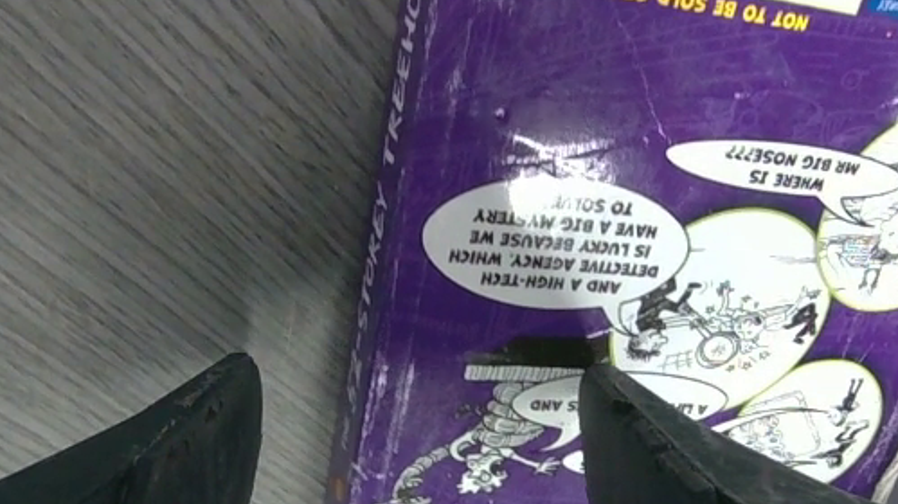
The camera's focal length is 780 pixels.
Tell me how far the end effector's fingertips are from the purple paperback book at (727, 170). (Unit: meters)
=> approx. 0.068 m
